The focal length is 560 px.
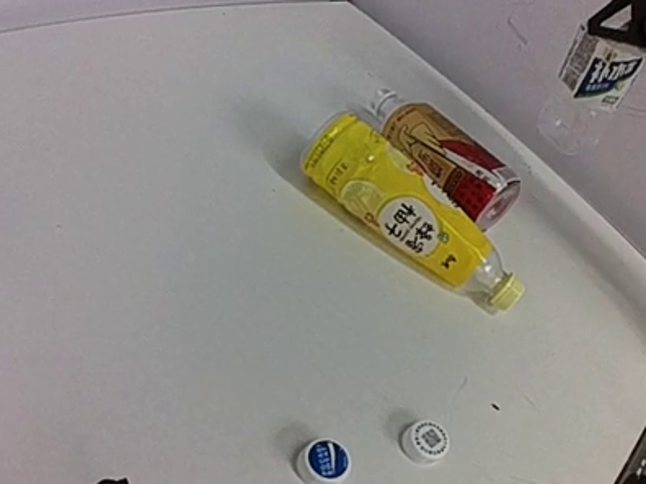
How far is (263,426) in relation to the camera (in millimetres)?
329

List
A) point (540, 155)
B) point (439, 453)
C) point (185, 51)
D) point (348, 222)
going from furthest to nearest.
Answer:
point (540, 155) > point (185, 51) > point (348, 222) > point (439, 453)

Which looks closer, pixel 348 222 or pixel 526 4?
pixel 348 222

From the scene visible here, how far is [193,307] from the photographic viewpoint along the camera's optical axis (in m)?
0.37

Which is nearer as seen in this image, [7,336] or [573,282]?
[7,336]

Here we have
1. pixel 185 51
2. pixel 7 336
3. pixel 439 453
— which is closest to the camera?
pixel 7 336

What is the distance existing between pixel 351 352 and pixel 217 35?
1.437 feet

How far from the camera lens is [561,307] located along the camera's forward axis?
499 mm

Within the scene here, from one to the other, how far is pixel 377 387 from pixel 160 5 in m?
0.57

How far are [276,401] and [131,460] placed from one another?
100 millimetres

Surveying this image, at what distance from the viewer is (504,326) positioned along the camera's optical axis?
17.95 inches

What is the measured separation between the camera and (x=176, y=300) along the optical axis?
372 millimetres

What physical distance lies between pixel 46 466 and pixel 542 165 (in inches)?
25.43

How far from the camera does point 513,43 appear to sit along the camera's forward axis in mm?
712

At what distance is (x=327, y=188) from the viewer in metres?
0.47

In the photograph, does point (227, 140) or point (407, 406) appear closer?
point (407, 406)

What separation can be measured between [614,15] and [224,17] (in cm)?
47.1

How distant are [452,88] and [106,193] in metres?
0.51

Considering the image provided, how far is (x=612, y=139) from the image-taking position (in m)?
0.65

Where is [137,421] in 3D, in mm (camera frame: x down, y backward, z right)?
(105, -304, -110)

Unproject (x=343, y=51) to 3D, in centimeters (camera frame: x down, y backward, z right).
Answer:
(-25.3, -70.9, 2.5)

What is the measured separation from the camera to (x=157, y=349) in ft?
1.12

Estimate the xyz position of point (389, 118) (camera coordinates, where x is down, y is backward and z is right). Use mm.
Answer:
(-124, -544, 65)
